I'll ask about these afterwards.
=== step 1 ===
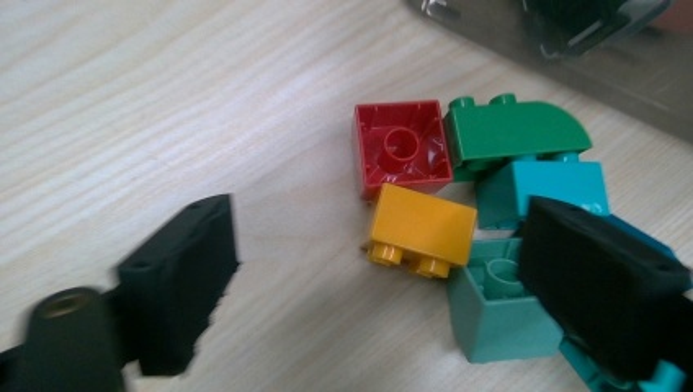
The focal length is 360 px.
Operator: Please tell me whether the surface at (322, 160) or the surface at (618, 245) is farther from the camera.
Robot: Farther: the surface at (322, 160)
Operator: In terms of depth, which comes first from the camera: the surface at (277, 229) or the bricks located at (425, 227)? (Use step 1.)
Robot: The bricks located at (425, 227), I think.
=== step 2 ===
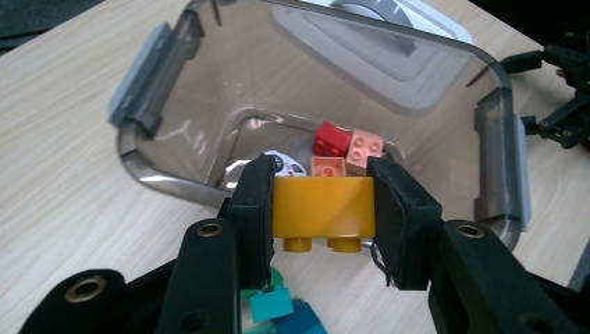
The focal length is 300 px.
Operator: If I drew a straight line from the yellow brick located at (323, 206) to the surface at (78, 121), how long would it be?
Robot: Somewhere around 12.9 in.
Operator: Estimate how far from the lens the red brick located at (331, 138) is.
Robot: The camera is 11.5 in from the red brick located at (331, 138).
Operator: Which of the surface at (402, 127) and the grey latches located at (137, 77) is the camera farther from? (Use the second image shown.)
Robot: The surface at (402, 127) sits farther back.
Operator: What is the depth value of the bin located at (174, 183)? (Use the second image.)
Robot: It's roughly 6.5 in from the lens.
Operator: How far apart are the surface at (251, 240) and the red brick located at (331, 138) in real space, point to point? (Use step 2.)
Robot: Around 8.9 in.
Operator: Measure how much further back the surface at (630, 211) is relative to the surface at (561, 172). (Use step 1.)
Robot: Estimated 1.2 in.
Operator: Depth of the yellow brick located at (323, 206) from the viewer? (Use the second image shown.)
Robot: Roughly 3.8 in.
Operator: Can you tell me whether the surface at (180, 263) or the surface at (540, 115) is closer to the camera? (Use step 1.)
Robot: Going with the surface at (180, 263).
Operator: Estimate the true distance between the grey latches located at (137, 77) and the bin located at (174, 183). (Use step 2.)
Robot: About 3.5 in, straight-line.
